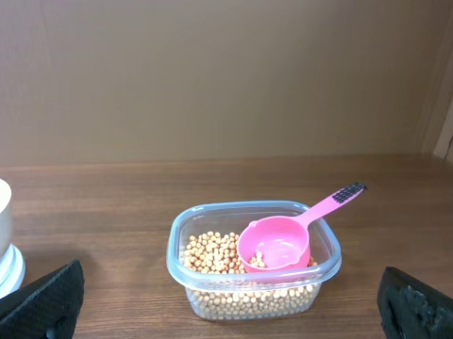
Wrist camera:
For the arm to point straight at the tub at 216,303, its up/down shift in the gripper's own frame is 14.6 cm down.
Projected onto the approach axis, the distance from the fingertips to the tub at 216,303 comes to 12.1 cm.
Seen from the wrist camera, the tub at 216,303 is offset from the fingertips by 1.4 cm to the left.
